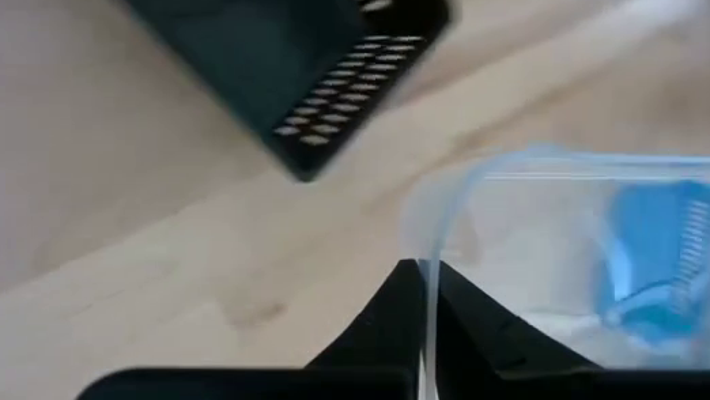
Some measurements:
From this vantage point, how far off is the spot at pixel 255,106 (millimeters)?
214 mm.
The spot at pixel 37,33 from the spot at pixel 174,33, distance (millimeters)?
48 mm.
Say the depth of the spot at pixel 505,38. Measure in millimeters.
301 mm.
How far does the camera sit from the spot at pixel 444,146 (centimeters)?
28.6 cm.
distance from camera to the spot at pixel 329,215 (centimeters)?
24.9 cm.
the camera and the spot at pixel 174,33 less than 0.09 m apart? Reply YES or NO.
NO.
